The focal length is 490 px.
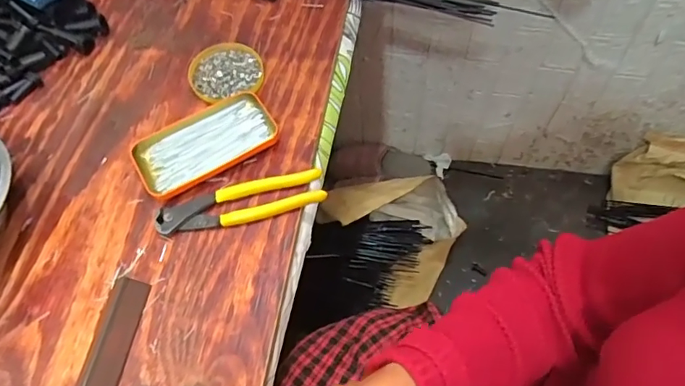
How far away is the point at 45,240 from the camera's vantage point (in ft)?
1.667

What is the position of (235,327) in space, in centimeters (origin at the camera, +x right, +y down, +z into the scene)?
(-9.6, 12.2, 45.5)

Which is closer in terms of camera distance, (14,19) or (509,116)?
(14,19)

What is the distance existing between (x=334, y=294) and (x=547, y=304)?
2.717ft

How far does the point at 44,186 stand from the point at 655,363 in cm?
56.0

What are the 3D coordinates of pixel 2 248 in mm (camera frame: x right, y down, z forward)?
(-333, 55, 507)

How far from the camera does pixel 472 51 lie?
106.0 cm

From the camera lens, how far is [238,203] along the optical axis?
51.3cm

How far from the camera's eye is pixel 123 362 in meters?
0.444

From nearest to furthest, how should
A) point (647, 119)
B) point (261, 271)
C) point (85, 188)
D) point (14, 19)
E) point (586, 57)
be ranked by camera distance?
point (261, 271)
point (85, 188)
point (14, 19)
point (586, 57)
point (647, 119)

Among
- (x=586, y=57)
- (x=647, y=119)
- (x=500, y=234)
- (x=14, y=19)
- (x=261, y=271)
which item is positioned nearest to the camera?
(x=261, y=271)

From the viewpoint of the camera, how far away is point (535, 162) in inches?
54.98

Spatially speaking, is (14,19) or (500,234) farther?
(500,234)

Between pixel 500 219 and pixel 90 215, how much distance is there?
109.5 cm

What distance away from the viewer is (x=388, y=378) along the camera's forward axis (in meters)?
0.287

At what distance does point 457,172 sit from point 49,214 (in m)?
1.101

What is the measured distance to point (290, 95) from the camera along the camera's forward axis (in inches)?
22.86

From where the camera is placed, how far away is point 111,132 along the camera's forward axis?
565mm

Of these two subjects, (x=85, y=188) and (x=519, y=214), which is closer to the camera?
(x=85, y=188)

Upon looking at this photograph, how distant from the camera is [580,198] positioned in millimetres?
1385

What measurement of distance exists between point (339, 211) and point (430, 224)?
28.6 cm

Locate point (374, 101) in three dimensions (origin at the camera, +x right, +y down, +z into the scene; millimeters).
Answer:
(82, -231, 1237)

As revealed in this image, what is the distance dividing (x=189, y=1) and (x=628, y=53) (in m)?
0.867
